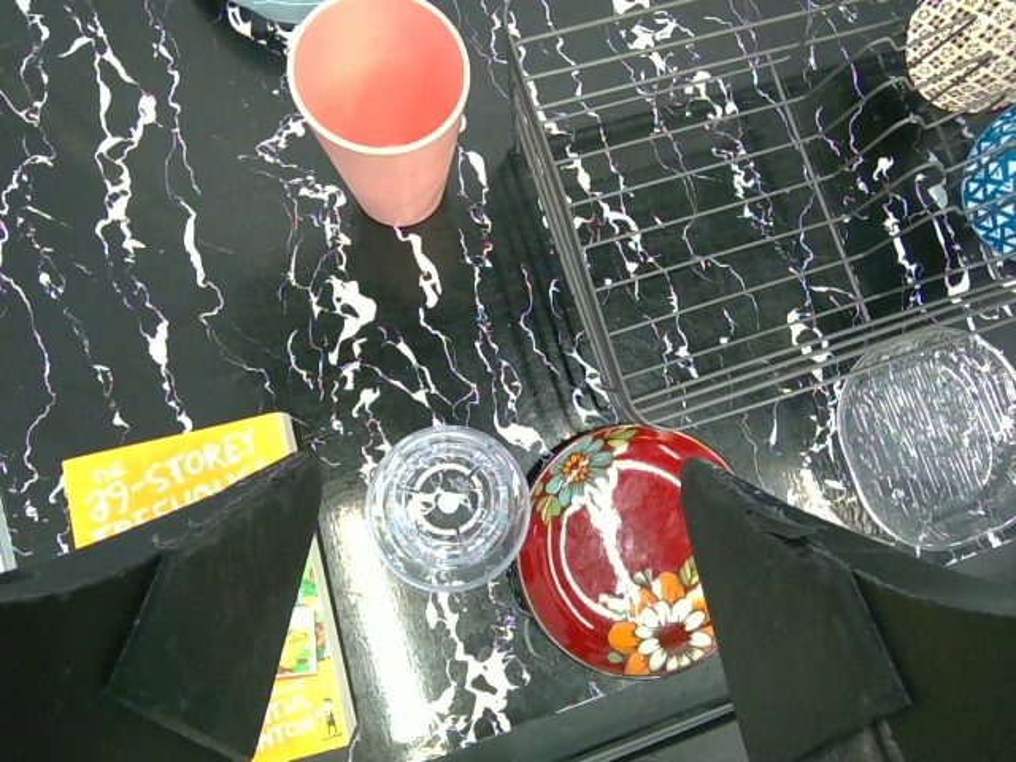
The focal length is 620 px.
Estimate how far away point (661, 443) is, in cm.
40.1
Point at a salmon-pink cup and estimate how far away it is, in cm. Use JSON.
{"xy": [378, 67], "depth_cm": 34.3}
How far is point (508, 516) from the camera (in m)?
0.387
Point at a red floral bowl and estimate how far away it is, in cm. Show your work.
Position in the image: (608, 575)
Endpoints: (612, 674), (627, 425)
Size in the image = √((627 − 612)² + (674 − 425)²) = 249 px
True size ≈ 15.5 cm
Depth = focal length × true size / size in the image = 620 × 15.5 / 249 = 38.6 cm
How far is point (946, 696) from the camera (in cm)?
6.1
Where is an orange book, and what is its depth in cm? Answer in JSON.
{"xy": [121, 488], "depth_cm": 35.9}
